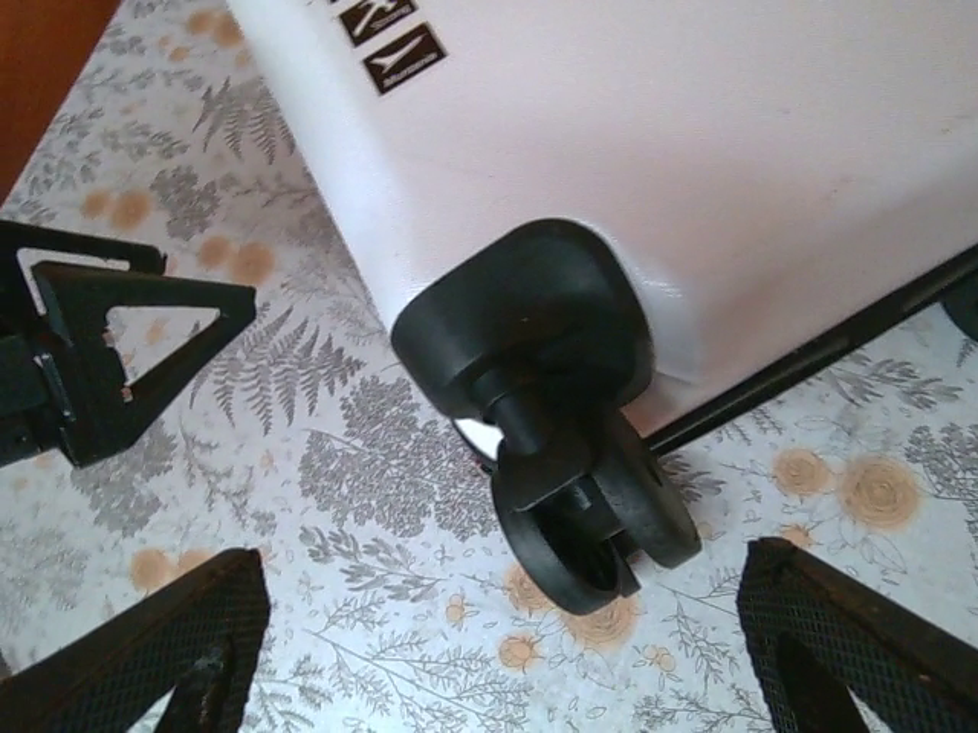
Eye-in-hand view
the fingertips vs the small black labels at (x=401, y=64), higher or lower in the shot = lower
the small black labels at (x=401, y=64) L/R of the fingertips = left
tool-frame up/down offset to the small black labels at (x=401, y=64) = up: 7.4 cm
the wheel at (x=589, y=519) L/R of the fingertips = right
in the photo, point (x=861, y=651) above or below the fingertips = below
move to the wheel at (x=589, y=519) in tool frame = right: 2.8 cm, down: 5.2 cm and forward: 7.3 cm
